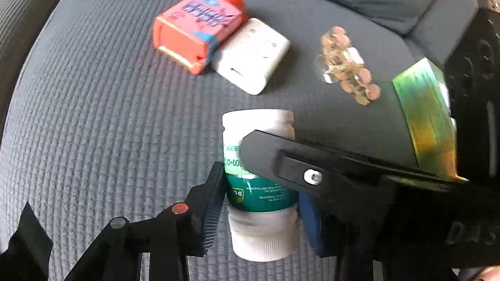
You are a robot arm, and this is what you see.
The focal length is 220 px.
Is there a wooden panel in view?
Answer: No
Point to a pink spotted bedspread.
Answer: I can't find the pink spotted bedspread in this picture.
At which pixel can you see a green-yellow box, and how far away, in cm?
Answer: (425,111), 22.7 cm
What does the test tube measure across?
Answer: I can't answer that: there isn't a test tube in the photo.
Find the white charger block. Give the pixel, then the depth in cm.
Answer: (252,55), 15.9 cm
